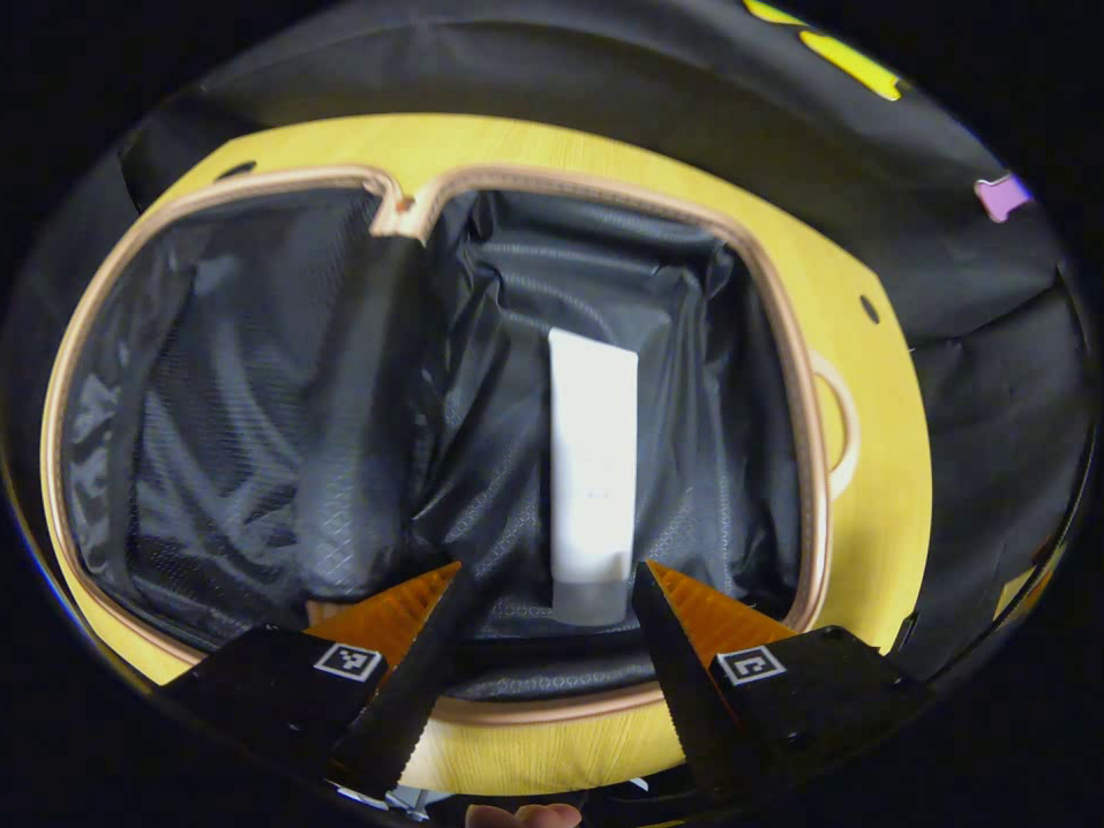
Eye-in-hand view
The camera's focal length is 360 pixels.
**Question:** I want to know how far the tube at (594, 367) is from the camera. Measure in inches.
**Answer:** 7.7

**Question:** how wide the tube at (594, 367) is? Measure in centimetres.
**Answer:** 4.2

